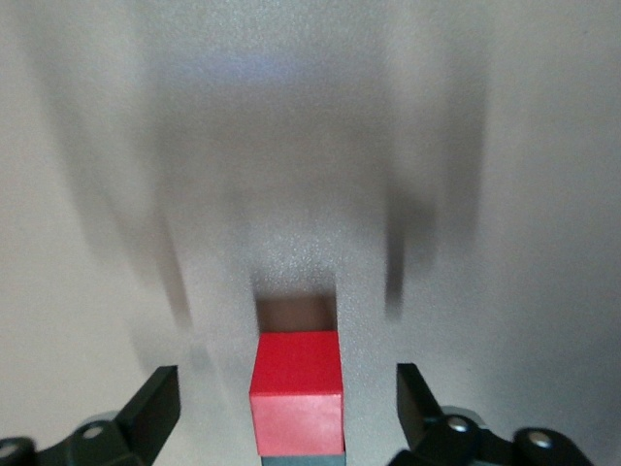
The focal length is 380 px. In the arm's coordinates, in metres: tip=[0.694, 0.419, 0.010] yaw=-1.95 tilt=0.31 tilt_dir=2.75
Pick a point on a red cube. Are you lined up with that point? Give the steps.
Red cube: pixel (296, 389)
Spot straight below the gripper: (288, 371)
Gap right in the picture: about 0.005 m
Gap up in the picture: about 0.015 m, ignoring height (the point only appears below the landing spot because of the viewpoint)
Picture right, in the arm's axes = (cos(yaw), sin(yaw)) = (cos(-1.95), sin(-1.95)) = (-0.370, -0.929)
Picture up, in the arm's axes = (-sin(yaw), cos(yaw)) = (0.929, -0.370)
Move = gap right * picture right + gap up * picture up = 0.005 * (-0.370, -0.929) + 0.015 * (0.929, -0.370) = (0.012, -0.010) m
New position = tip + move = (0.694, 0.419) + (0.012, -0.010) = (0.706, 0.409) m
Length of the move = sqrt(0.012^2 + (-0.010)^2) = 0.016 m
Lined up (within 0.02 m)? 0.016 < 0.02, so yes
